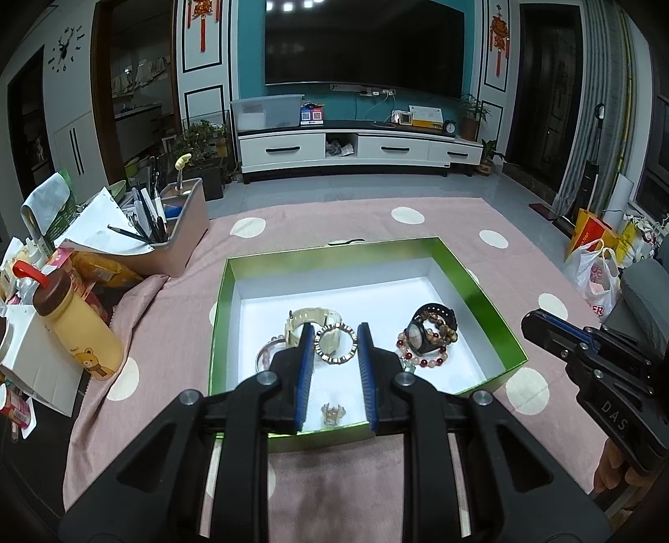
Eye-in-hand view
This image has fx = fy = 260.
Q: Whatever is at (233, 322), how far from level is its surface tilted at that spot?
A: about 88°
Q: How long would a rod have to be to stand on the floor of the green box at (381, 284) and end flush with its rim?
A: about 0.069 m
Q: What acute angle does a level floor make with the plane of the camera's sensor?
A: about 48°
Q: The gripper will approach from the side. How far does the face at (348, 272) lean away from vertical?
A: about 3°
